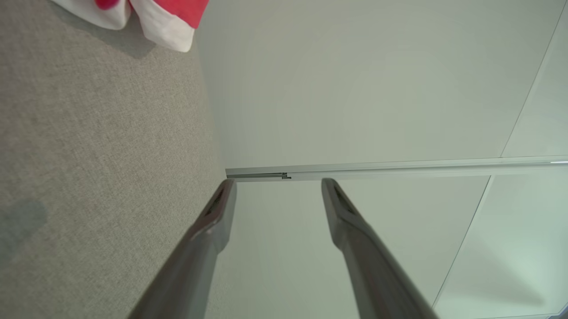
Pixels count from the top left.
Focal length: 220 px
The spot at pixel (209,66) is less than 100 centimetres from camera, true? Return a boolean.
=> True
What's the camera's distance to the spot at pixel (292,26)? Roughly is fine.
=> 56 centimetres
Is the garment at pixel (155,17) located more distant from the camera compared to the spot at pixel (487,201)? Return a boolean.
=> False
